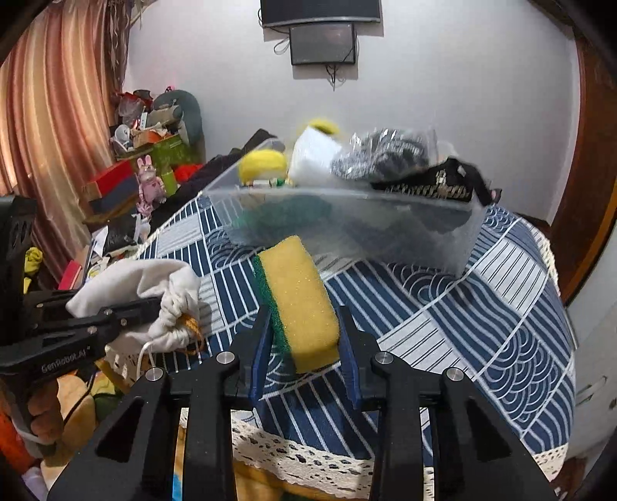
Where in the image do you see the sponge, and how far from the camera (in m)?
(296, 296), 0.115 m

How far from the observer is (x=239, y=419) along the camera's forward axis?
125mm

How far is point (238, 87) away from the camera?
131.2 cm

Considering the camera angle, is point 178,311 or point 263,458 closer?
point 263,458

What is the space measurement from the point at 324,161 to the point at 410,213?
0.08 meters

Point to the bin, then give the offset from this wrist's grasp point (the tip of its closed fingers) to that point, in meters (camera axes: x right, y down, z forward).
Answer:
(347, 227), offset (0.037, -0.060, 0.068)

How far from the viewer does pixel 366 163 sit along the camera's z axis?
6.44 inches

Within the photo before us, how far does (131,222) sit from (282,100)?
1.22 meters

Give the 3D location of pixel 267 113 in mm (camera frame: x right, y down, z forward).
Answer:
(-236, -980, 1423)

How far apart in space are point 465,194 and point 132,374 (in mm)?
296

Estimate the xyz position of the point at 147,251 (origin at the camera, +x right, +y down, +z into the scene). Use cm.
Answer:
(-22.4, -0.7, 29.6)

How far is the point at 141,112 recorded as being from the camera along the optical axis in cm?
131.4

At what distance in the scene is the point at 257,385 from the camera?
0.233 ft

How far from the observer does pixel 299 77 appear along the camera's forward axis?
121.4 centimetres

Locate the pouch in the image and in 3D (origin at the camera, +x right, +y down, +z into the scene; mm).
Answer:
(142, 277), at (-121, 16, 152)

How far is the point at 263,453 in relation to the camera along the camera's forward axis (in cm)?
10.8

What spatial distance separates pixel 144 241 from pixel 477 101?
196.3 cm

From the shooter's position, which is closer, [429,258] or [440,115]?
[429,258]

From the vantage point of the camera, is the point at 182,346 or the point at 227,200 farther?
the point at 227,200

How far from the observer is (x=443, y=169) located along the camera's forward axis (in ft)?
0.44
